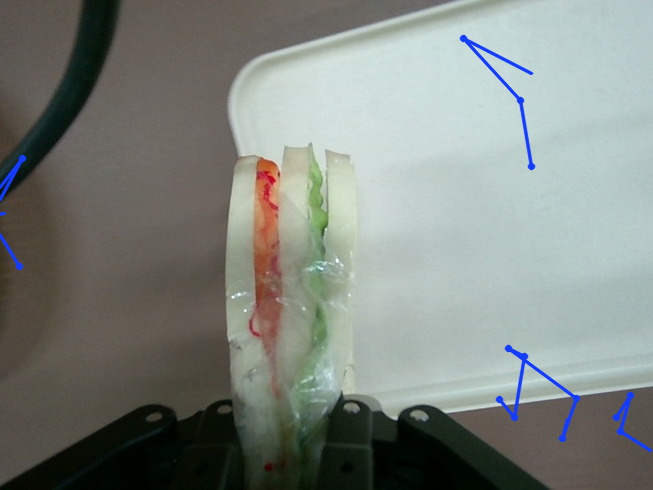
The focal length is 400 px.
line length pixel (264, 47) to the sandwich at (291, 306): 0.208 meters
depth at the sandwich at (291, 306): 0.109 meters
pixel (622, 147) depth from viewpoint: 0.246 meters
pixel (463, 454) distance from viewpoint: 0.095 meters
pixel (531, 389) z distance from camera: 0.290 meters
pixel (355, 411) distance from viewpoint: 0.114 meters
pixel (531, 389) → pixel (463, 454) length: 0.233 meters
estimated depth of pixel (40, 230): 0.301 meters
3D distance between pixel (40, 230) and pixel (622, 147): 0.412 meters
